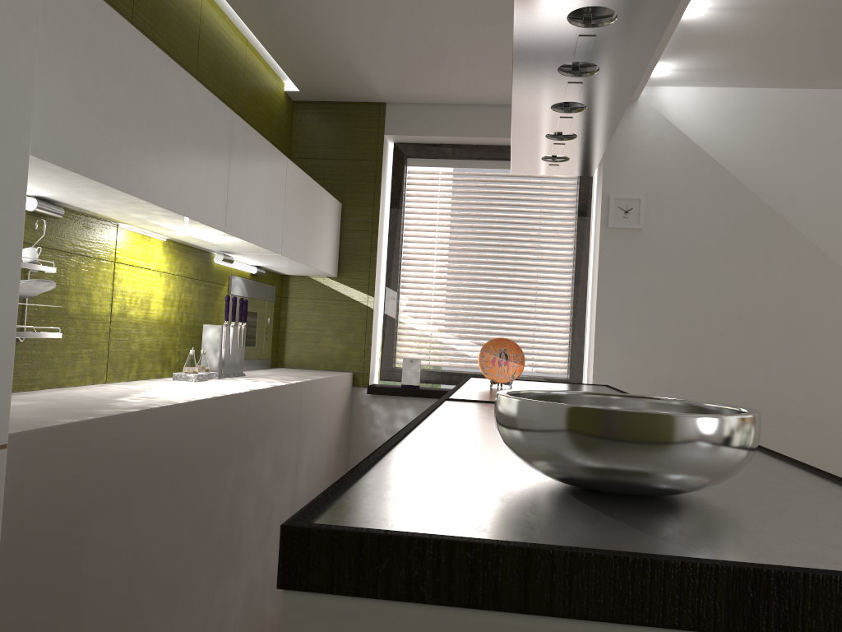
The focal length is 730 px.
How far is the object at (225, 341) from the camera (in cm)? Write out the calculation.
Edges: (227, 295), (224, 376)
Physical size ~ 34.3 cm
Size in the image = sqrt((227 - 224)**2 + (376 - 295)**2) = 81 px
Distance = focal length * physical size / size in the image = 730 * 34.3 / 81 = 309.1 cm
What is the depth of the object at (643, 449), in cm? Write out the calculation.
Edges: (495, 419), (757, 448)
Physical size ~ 32.6 cm
Size in the image = sqrt((757 - 495)**2 + (448 - 419)**2) = 264 px
Distance = focal length * physical size / size in the image = 730 * 32.6 / 264 = 90.1 cm
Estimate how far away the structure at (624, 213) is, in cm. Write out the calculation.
Edges: (609, 211), (644, 211)
Physical size ~ 19.1 cm
Size in the image = 644 - 609 = 35 px
Distance = focal length * physical size / size in the image = 730 * 19.1 / 35 = 398.4 cm
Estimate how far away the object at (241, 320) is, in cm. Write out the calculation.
Edges: (243, 298), (240, 349)
Physical size ~ 22.8 cm
Size in the image = sqrt((243 - 240)**2 + (349 - 298)**2) = 51 px
Distance = focal length * physical size / size in the image = 730 * 22.8 / 51 = 326.4 cm
